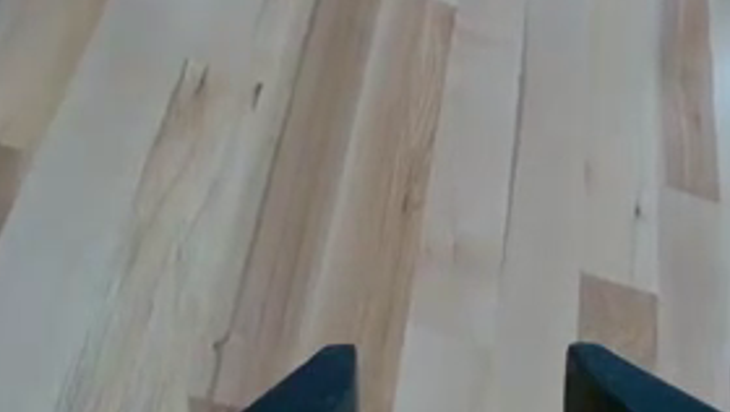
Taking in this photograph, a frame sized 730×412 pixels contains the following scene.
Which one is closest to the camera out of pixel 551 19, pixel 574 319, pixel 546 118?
pixel 574 319

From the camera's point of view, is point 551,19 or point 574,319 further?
point 551,19

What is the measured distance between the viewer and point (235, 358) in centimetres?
35.1

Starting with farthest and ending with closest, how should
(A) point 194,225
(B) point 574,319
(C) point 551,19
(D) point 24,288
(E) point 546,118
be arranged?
(C) point 551,19 → (E) point 546,118 → (B) point 574,319 → (A) point 194,225 → (D) point 24,288

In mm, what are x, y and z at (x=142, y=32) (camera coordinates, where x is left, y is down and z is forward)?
(109, -84, 418)

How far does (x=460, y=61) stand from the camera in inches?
18.94

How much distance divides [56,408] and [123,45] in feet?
0.587

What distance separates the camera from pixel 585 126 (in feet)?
1.599

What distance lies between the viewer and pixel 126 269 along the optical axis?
35.5 centimetres

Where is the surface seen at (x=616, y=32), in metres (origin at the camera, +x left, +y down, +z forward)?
(-0.161, -0.110, 0.539)

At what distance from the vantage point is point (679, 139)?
50.9 centimetres

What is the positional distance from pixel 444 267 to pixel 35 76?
208mm

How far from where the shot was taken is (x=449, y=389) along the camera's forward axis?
1.234ft

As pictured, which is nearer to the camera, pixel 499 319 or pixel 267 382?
pixel 267 382

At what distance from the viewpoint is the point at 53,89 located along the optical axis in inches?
15.18

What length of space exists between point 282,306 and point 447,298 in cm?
8.1

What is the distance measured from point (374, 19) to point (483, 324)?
18.5cm

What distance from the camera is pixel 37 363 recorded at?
0.324 metres

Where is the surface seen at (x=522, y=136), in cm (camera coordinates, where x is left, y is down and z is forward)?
(-8.7, -3.8, 46.7)

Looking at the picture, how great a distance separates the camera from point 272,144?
41.0 cm

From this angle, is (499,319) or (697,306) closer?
(499,319)

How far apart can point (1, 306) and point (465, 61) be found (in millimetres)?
278
